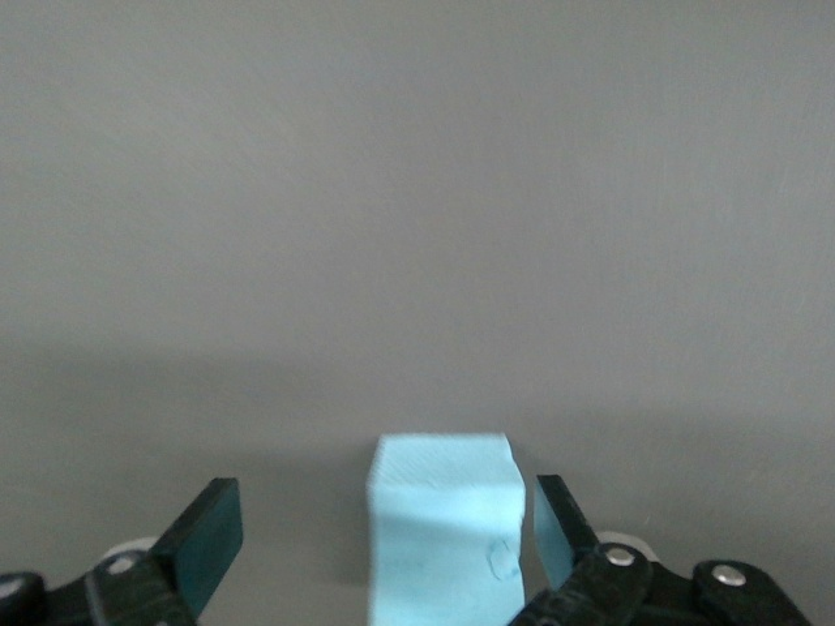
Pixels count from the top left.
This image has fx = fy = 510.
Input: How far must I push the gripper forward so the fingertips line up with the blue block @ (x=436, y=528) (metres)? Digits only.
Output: 0.029
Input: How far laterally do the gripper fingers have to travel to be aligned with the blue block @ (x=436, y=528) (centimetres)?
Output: right: 1.6
